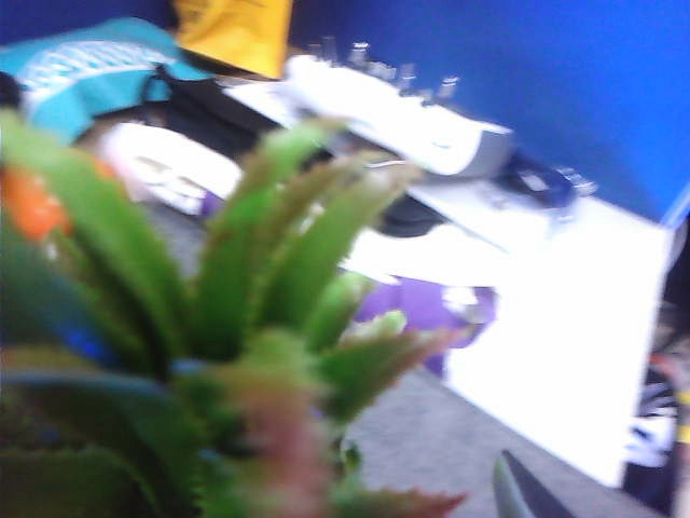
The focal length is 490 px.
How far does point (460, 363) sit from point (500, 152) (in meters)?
0.176

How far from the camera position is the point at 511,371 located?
324 millimetres

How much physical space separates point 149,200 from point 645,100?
419 mm

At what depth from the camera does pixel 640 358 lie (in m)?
0.351

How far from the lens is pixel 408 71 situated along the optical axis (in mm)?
529

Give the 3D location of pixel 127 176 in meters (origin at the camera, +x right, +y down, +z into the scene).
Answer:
(-0.145, -0.054, 0.315)

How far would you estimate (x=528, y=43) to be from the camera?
456 mm

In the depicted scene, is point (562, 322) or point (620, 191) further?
point (620, 191)

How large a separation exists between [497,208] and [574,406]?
0.167m

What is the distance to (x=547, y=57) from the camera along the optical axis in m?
0.455

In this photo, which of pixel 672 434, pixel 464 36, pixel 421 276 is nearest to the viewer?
pixel 421 276

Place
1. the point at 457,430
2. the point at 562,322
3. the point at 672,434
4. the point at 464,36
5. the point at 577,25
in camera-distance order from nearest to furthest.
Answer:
the point at 457,430 → the point at 562,322 → the point at 577,25 → the point at 464,36 → the point at 672,434

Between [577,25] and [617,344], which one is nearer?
[617,344]

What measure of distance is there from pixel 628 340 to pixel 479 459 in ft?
0.583

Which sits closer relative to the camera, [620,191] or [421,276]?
[421,276]

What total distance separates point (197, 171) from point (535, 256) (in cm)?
26.5

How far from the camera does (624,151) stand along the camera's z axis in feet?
1.527

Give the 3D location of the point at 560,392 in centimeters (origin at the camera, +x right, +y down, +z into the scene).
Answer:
(13.3, 8.5, 31.8)

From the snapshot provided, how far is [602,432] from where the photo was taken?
0.302 m

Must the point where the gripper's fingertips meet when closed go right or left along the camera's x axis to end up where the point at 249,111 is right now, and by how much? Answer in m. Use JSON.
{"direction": "left", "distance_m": 0.074}

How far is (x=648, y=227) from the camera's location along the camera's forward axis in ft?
1.557

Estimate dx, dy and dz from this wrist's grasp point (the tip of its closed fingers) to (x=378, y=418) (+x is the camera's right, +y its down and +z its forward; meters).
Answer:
(0.022, 0.045, 0.164)

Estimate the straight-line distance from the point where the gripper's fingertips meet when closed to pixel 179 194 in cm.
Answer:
24.8

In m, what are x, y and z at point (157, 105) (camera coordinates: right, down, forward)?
(-0.158, -0.125, 0.396)

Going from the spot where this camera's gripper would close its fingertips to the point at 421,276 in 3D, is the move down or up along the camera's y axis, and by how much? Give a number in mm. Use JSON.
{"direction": "up", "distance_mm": 27}

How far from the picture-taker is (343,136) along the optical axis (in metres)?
0.382

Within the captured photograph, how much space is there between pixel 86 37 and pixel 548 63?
0.425 meters
